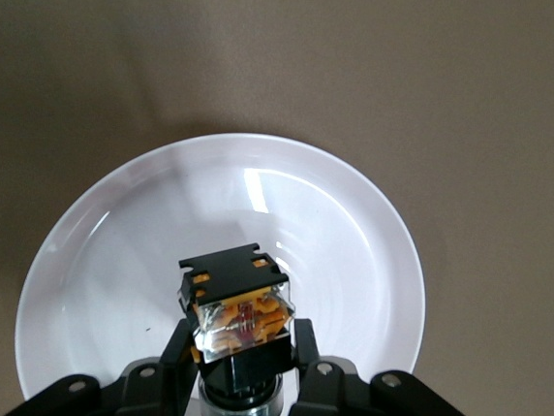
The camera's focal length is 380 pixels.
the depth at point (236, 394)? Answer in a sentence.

The camera sees point (236, 394) at a depth of 5.1 in.

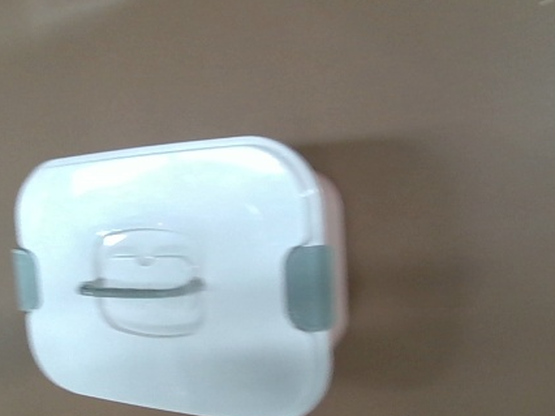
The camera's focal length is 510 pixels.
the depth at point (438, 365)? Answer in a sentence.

The camera sees point (438, 365) at a depth of 19.4 in.

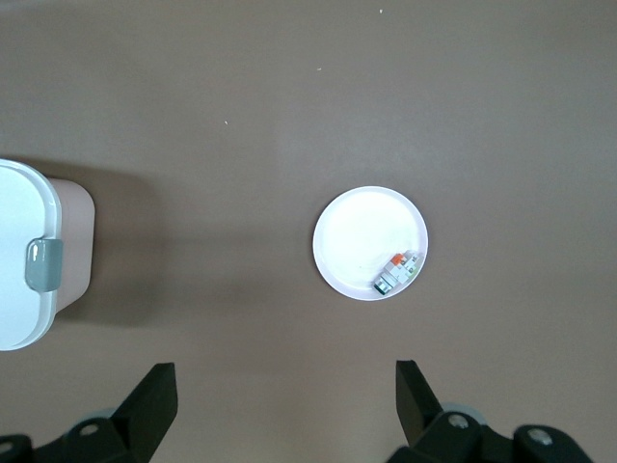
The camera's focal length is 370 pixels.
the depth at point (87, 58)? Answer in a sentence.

The camera sees point (87, 58) at a depth of 22.5 in.

